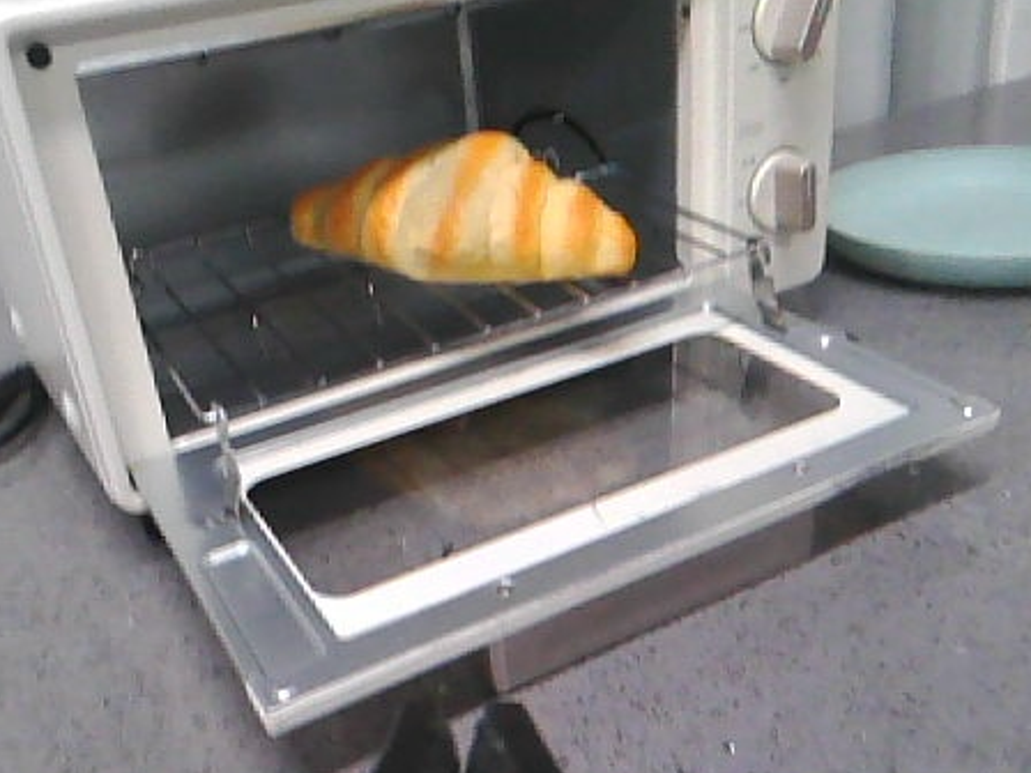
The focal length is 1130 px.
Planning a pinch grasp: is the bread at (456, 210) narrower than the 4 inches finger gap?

yep

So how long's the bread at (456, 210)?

5.6 inches

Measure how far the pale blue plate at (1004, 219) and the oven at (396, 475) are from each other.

16.6 inches

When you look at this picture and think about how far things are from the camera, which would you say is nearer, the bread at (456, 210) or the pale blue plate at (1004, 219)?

the bread

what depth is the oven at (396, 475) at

19.4 inches

